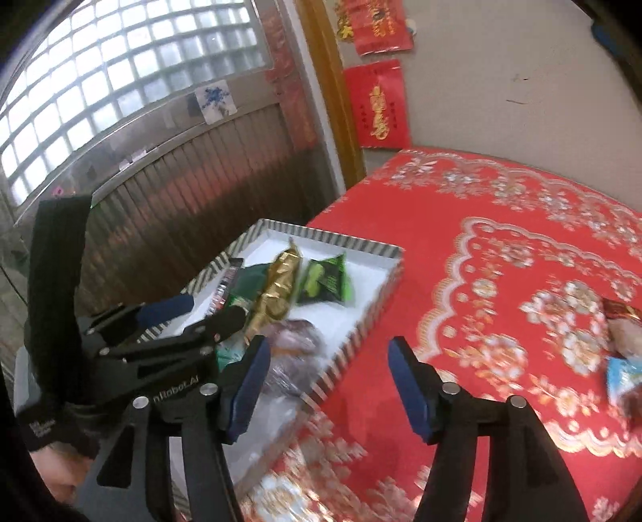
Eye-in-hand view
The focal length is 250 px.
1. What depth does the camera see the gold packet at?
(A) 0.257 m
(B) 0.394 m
(A) 0.257 m
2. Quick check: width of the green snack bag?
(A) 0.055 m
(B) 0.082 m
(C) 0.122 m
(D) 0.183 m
(A) 0.055 m
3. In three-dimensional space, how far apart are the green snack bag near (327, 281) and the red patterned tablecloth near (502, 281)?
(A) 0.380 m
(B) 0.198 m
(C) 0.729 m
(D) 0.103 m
(B) 0.198 m
